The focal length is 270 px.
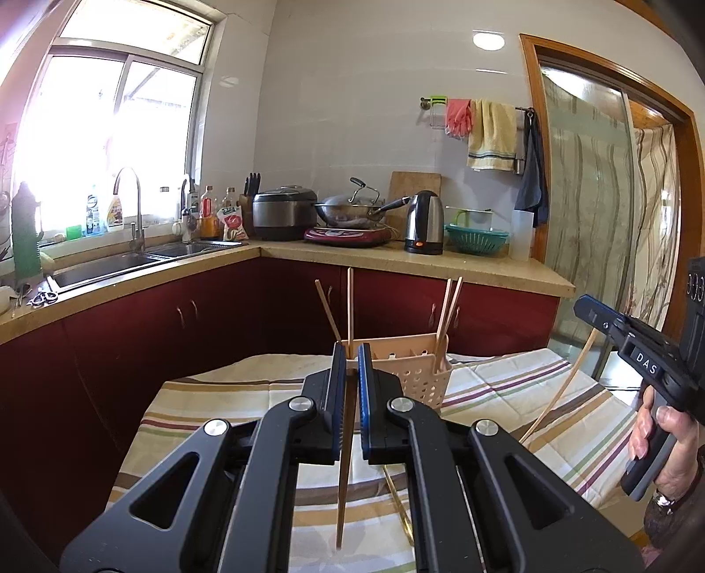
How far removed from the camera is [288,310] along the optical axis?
1.04 metres

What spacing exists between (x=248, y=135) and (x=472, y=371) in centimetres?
179.8

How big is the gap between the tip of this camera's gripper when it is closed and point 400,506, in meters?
0.28

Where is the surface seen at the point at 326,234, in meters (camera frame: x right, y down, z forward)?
(-0.098, -0.191, 1.030)

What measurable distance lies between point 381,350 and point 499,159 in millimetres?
1066

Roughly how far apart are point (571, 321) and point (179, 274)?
201.8cm

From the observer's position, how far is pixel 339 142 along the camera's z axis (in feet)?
4.49

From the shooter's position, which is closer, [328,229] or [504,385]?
[504,385]

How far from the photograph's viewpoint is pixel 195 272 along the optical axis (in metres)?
0.72

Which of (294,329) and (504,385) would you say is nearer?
(504,385)

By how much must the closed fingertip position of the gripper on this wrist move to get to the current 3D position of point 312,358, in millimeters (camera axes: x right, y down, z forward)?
(-96, 143, 506)

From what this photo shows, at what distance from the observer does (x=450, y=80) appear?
3.418ft

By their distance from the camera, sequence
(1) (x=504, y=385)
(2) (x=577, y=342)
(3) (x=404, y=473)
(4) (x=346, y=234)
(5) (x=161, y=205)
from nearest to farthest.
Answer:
(3) (x=404, y=473), (1) (x=504, y=385), (4) (x=346, y=234), (5) (x=161, y=205), (2) (x=577, y=342)

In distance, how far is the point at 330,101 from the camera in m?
1.32

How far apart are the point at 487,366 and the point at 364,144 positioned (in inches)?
48.50

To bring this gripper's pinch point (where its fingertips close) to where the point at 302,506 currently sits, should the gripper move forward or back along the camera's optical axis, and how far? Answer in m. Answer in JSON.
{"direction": "forward", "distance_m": 0.120}

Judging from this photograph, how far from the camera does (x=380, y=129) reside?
4.141ft

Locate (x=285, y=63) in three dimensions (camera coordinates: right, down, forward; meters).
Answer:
(-0.453, -1.506, 1.348)

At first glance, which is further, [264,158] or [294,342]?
[264,158]

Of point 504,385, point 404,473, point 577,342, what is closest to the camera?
point 404,473

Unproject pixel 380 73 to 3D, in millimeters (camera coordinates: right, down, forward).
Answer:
(159, -1172, 1166)

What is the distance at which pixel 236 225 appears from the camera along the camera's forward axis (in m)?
1.17

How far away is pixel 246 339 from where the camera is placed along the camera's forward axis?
3.284 feet

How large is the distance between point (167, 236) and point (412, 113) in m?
1.39

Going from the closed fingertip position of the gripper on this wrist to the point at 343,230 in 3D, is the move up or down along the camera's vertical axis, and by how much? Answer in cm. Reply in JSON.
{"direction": "up", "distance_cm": 24.7}

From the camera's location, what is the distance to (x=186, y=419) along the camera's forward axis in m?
0.36

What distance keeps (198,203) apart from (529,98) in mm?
1781
